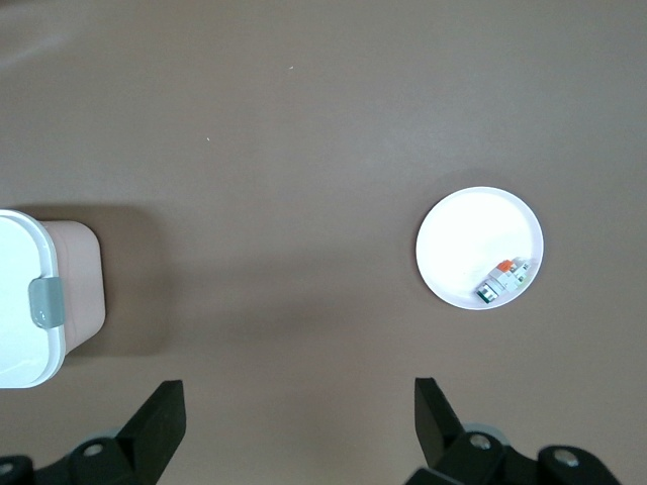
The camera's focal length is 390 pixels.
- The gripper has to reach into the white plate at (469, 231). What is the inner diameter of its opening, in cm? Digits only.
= 17.4
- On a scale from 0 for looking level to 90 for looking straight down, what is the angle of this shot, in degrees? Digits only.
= 81
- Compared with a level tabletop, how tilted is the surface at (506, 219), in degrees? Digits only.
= 2
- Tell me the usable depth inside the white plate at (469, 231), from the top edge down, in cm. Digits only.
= 1.0
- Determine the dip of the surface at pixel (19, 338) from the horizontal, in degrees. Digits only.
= 1
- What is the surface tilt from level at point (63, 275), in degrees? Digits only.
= 70
